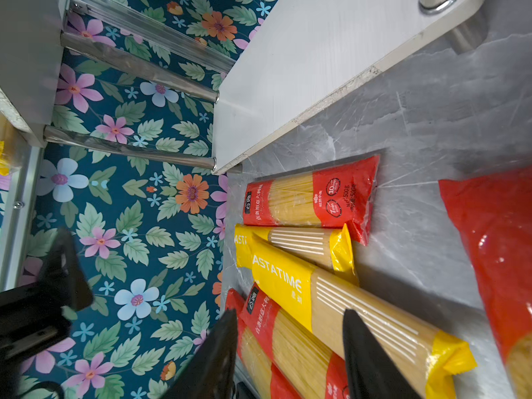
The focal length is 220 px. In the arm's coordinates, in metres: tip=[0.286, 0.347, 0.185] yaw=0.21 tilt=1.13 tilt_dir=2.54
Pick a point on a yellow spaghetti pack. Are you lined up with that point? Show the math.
Yellow spaghetti pack: pixel (429, 355)
Going straight down, the gripper lands at: (452, 285)
Offset right in the image: about -0.008 m
Offset up in the image: about -0.044 m
Image right, in the arm's axes = (cos(yaw), sin(yaw)) = (cos(0.21), sin(0.21)) = (0.978, 0.208)
Image up, in the arm's axes = (-sin(yaw), cos(yaw)) = (-0.208, 0.978)
Move = offset right * image right + offset up * image up = -0.008 * (0.978, 0.208) + (-0.044) * (-0.208, 0.978) = (0.001, -0.045) m
Goal = tip + move = (0.286, 0.347) + (0.001, -0.045) = (0.287, 0.302) m
Length of the move = sqrt(0.001^2 + (-0.045)^2) = 0.045 m
Lined up (within 0.02 m)? 0.045 >= 0.02, so no
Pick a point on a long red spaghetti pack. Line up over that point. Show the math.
Long red spaghetti pack: pixel (520, 215)
Going straight down, the gripper lands at: (452, 285)
Offset right in the image: about 0.057 m
Offset up in the image: about 0.044 m
Image right, in the arm's axes = (cos(yaw), sin(yaw)) = (cos(0.21), sin(0.21)) = (0.978, 0.208)
Image up, in the arm's axes = (-sin(yaw), cos(yaw)) = (-0.208, 0.978)
Move = offset right * image right + offset up * image up = 0.057 * (0.978, 0.208) + 0.044 * (-0.208, 0.978) = (0.047, 0.055) m
Goal = tip + move = (0.286, 0.347) + (0.047, 0.055) = (0.333, 0.402) m
Length of the move = sqrt(0.047^2 + 0.055^2) = 0.072 m
Already lined up (within 0.02 m)? 0.072 >= 0.02, so no
